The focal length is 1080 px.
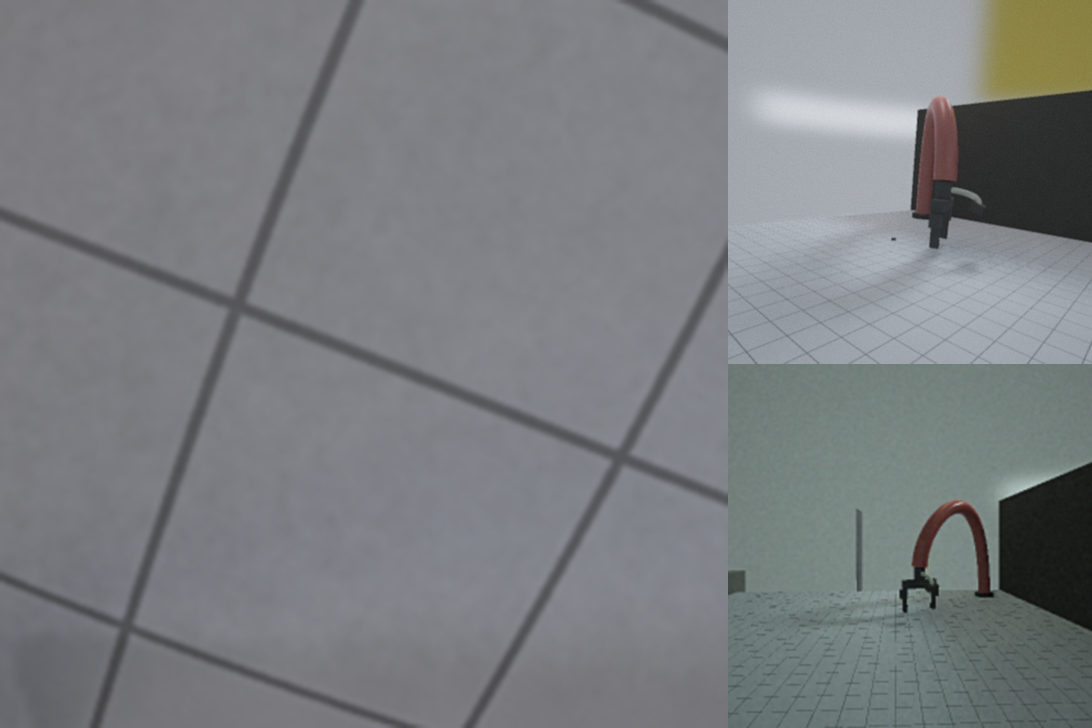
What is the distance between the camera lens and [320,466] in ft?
0.354

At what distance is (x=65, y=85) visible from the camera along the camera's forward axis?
0.314 feet

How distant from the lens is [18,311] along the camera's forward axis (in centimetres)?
10.4

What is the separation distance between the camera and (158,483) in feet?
0.361
